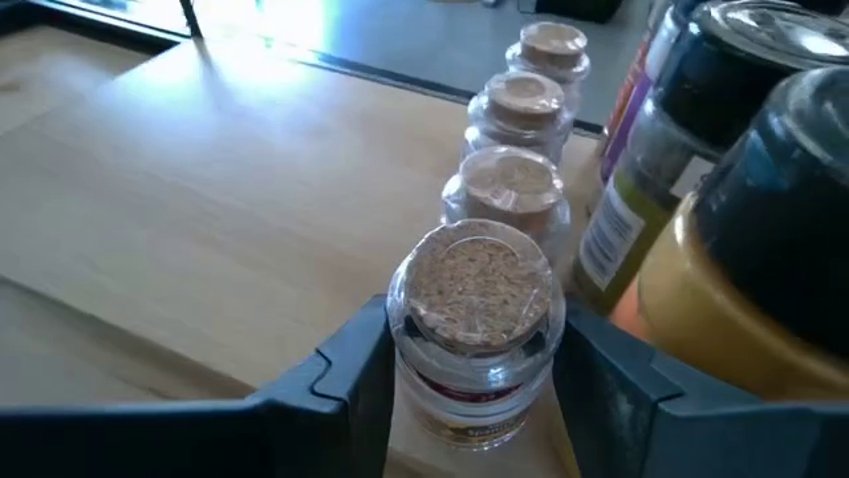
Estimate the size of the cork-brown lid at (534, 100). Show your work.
Real size ≈ 2.7 cm
Edges: (488, 100), (563, 100)
Apparent size = 563 - 488 = 75 px
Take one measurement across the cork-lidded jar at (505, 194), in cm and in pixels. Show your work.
Real size ≈ 3.5 cm
Edges: (457, 174), (569, 221)
Apparent size = √((569 - 457)² + (221 - 174)²) = 121 px
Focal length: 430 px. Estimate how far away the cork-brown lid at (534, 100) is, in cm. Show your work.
Depth = focal length · real size / apparent size = 430 · 2.7 / 75 = 15.5 cm
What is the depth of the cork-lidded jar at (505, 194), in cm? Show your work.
Depth = focal length · real size / apparent size = 430 · 3.5 / 121 = 12.4 cm
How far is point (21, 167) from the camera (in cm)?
20.4
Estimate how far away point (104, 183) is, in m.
0.200
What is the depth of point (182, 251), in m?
0.176
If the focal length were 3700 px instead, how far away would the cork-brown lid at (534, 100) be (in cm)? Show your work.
Depth = focal length · real size / apparent size = 3700 · 2.7 / 75 = 133.2 cm
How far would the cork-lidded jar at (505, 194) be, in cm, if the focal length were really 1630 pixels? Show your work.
Depth = focal length · real size / apparent size = 1630 · 3.5 / 121 = 47.1 cm
